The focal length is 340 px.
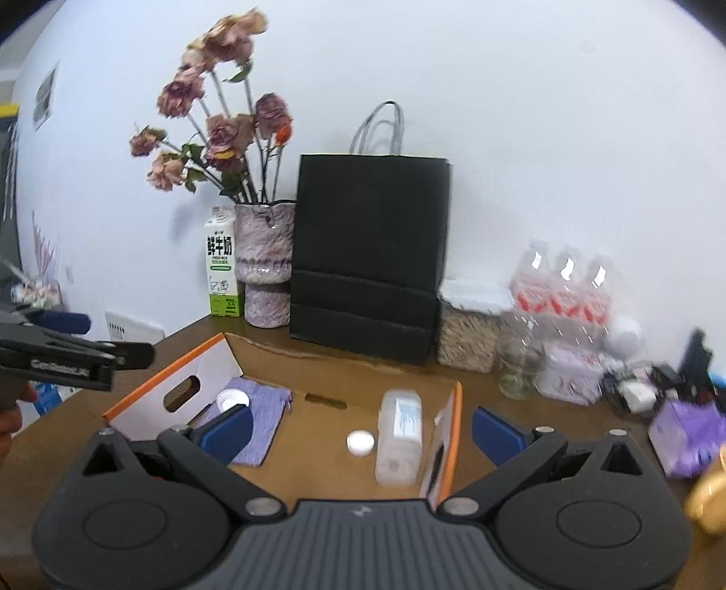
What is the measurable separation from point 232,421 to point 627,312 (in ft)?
2.194

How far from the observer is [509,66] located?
1.361 ft

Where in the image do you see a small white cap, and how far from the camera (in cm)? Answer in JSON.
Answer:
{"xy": [361, 443], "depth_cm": 36.3}

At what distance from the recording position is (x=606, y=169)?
425mm

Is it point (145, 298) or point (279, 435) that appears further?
point (145, 298)

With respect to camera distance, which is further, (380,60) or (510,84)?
(380,60)

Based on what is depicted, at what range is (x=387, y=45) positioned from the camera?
46.7 centimetres

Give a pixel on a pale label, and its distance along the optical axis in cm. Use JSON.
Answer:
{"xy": [409, 417], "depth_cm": 32.2}

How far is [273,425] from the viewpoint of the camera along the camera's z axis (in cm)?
38.5

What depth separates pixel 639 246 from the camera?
1.465ft

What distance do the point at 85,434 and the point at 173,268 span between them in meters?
0.639

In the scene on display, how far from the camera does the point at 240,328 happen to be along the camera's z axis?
64.8 centimetres

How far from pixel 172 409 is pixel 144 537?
15.29 inches

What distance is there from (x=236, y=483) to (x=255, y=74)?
0.808 metres

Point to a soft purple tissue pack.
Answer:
[685,436]

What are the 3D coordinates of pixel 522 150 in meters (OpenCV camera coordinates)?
(0.271, -0.302, 0.472)

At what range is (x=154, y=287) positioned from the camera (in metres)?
0.911

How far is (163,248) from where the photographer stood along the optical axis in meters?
0.840

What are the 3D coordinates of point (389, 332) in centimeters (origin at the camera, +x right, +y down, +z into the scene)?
(4.2, 0.8, 55.3)

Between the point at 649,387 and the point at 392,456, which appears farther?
the point at 649,387
